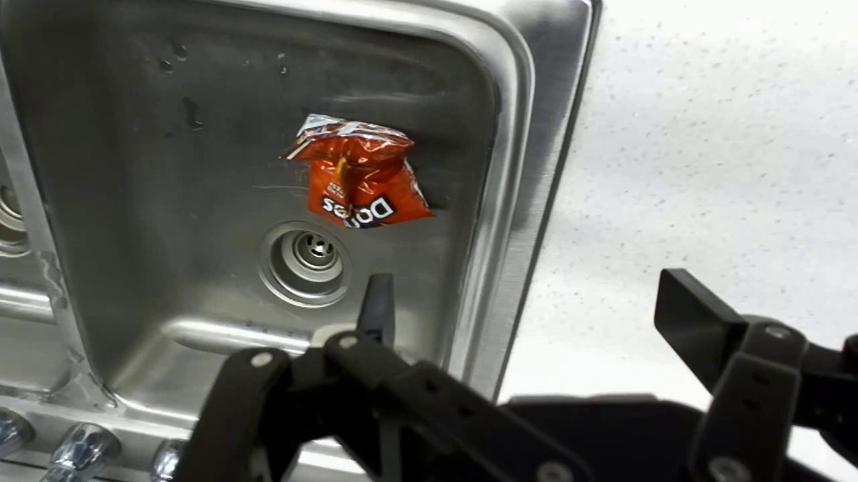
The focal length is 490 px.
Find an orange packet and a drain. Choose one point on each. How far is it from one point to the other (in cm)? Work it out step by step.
Orange packet: at (364, 177), depth ≈ 45.2 cm
Drain: at (305, 264), depth ≈ 60.5 cm
Gap across the image ≈ 13.0 cm
Depth gap = 60.5 − 45.2 = 15.3 cm
Straight-line distance = √(gap across the image² + depth gap²) = √(13.0² + 15.3²) = 20.1 cm
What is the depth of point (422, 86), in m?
0.45
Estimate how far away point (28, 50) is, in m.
0.37
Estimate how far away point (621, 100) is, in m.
0.32
